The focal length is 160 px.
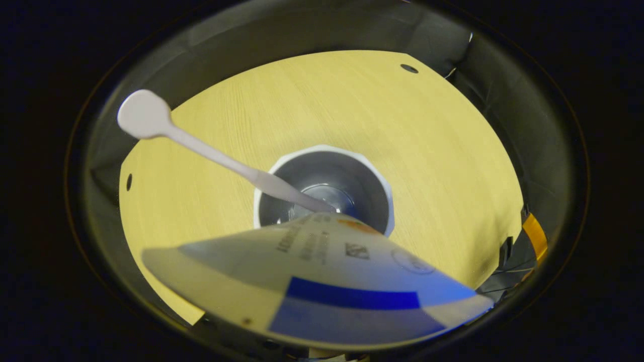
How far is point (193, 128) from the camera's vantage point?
25.1cm
